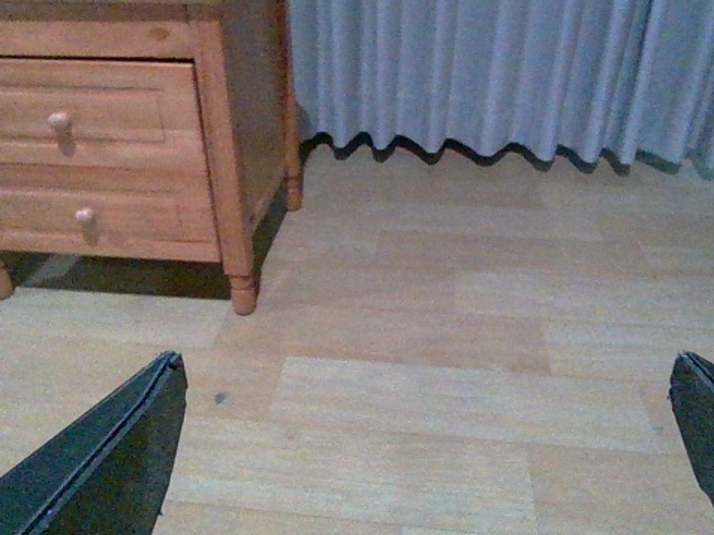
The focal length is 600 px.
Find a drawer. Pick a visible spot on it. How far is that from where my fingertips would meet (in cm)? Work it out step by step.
Where the fingertips would meet: at (423, 375), depth ~ 10.0 cm
Drawer: at (84, 113), depth ~ 77.2 cm
Forward = object depth - fingertip depth = 77.2 - 10.0 = 67.2 cm
Right of the fingertips ~ -38.8 cm
Down from the fingertips ~ -18.9 cm
Straight-line distance = sqrt(forward**2 + right**2 + down**2) = sqrt(67.2**2 + (-38.8)**2 + (-18.9)**2) = 79.9 cm
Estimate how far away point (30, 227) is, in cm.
86.3
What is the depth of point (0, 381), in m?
0.824
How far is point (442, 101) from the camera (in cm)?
128.8
